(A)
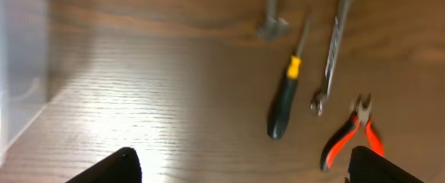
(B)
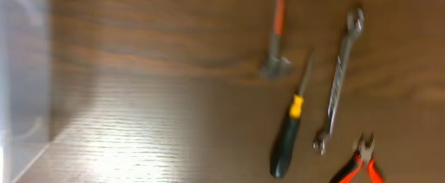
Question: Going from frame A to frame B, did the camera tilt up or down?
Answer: up

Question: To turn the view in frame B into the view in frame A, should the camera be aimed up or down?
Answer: down

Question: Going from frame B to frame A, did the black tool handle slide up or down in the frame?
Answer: up

